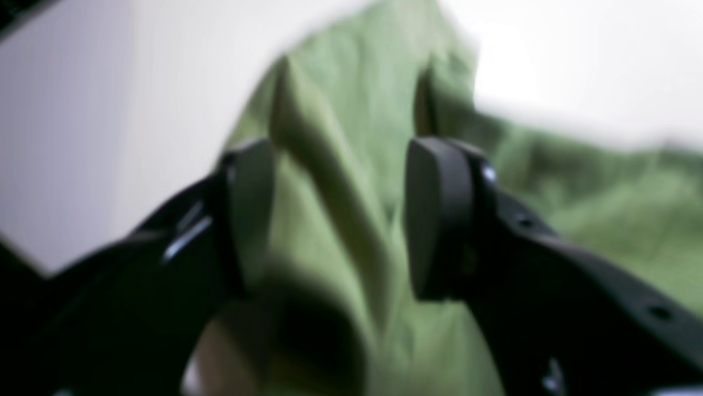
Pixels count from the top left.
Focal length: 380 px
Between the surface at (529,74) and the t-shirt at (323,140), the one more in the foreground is the t-shirt at (323,140).
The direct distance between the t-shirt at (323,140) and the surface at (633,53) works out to 0.303 meters.
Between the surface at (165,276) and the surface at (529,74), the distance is 0.323 meters.
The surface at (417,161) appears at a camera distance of 0.104 meters.
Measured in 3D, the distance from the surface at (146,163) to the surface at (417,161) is 0.203 meters.
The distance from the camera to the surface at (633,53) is 0.338 meters.
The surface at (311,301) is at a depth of 0.208 meters.
